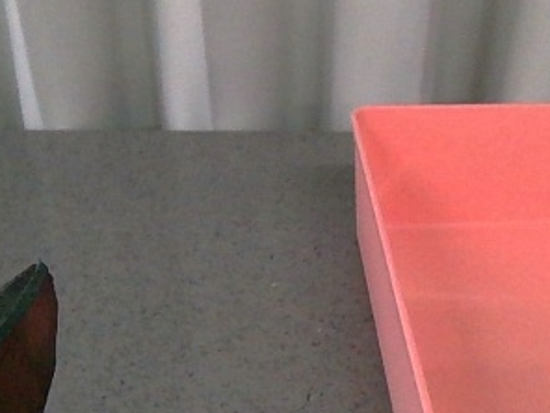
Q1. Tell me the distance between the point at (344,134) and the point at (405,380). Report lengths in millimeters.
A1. 380

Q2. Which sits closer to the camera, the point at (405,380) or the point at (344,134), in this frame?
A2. point at (405,380)

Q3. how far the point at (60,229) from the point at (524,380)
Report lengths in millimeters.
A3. 355

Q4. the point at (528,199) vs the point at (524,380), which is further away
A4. point at (528,199)

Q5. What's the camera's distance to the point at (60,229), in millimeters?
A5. 586

